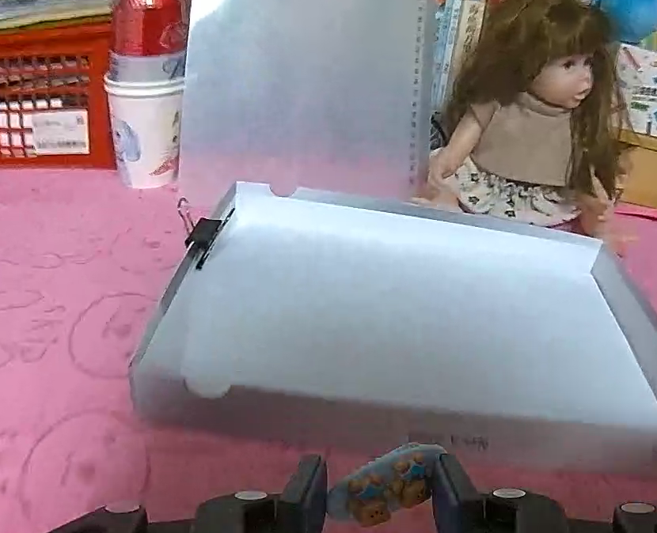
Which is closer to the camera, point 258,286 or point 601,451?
point 601,451

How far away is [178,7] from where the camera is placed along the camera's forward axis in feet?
1.435

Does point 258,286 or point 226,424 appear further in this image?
point 258,286

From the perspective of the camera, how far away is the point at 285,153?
1.689 feet

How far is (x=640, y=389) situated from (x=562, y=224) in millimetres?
248

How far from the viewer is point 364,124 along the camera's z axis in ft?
1.712

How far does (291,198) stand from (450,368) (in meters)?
0.191

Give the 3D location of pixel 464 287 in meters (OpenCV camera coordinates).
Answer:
(0.095, 0.014, 0.408)

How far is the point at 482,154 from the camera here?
1.758 ft

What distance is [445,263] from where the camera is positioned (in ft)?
1.418

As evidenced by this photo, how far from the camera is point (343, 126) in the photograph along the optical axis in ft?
1.706

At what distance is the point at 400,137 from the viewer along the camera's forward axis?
1.722 ft

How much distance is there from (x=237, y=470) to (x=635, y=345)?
0.912ft

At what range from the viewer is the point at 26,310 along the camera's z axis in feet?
1.093

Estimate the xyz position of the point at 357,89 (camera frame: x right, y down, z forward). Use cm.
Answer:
(2.4, -16.1, 52.0)

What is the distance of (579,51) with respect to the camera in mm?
452

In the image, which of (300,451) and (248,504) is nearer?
(248,504)

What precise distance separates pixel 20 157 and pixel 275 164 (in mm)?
267

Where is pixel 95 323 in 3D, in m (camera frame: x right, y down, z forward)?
(-0.139, 0.031, 0.332)

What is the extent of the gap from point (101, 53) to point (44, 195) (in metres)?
0.138

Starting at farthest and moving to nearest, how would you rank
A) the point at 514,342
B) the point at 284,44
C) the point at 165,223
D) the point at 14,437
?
the point at 284,44 → the point at 165,223 → the point at 514,342 → the point at 14,437

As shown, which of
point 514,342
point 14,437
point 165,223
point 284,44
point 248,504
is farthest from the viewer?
point 284,44

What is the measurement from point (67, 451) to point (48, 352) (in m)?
0.076
